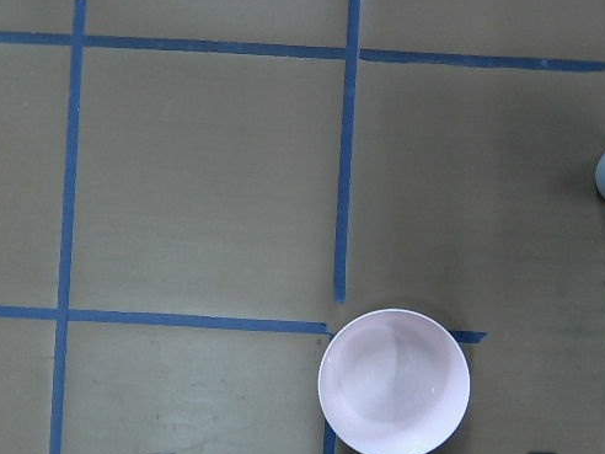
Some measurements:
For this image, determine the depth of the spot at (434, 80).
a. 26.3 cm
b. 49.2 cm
b

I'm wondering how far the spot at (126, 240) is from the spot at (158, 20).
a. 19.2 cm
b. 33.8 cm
a

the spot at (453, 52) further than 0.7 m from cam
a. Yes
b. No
b

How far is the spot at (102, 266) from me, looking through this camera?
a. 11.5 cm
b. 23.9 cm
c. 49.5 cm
c

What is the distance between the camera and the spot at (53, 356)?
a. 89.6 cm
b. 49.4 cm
b

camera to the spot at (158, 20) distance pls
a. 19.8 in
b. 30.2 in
a

